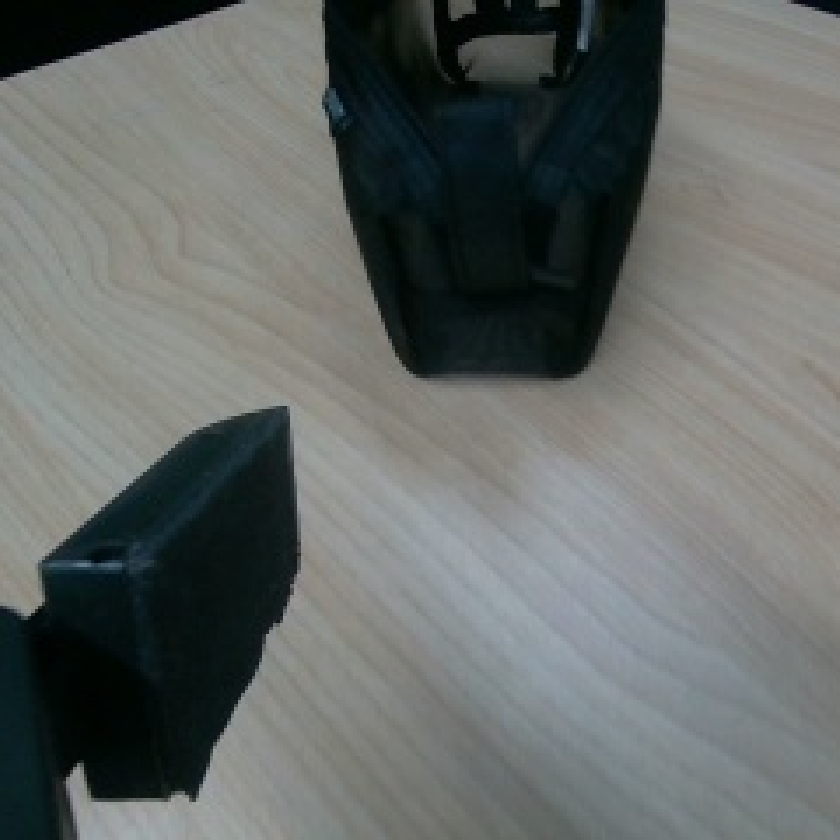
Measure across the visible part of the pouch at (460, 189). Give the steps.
Actual span ~ 7.8 cm
Edges: (344, 189), (642, 189)
Apparent span = 642 - 344 = 298 px
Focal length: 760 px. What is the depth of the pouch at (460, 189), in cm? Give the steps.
Depth = focal length * actual span / apparent span = 760 * 7.8 / 298 = 19.9 cm
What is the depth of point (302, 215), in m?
0.290
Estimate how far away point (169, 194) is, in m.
0.301
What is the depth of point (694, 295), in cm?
25.4
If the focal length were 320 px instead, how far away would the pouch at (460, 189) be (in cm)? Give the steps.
Depth = focal length * actual span / apparent span = 320 * 7.8 / 298 = 8.4 cm
